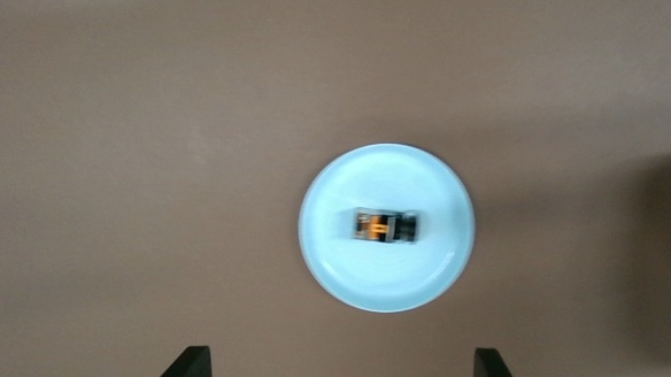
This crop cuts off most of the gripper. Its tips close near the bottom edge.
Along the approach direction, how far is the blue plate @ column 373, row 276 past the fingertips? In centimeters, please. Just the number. 33.5
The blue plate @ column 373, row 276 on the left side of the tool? No.
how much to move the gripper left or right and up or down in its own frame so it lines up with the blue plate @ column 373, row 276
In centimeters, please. 1.3 to the right / 4.9 down
